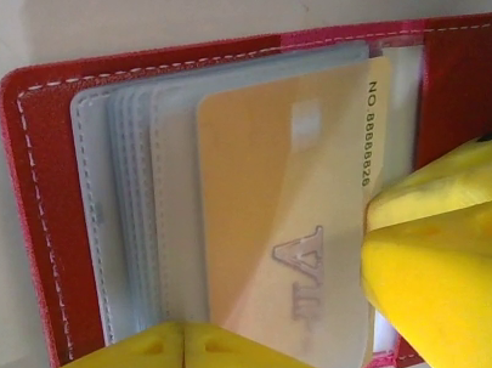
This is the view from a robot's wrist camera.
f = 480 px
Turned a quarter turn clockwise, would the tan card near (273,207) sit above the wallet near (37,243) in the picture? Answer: no
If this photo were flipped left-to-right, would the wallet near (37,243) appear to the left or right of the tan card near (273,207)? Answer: right
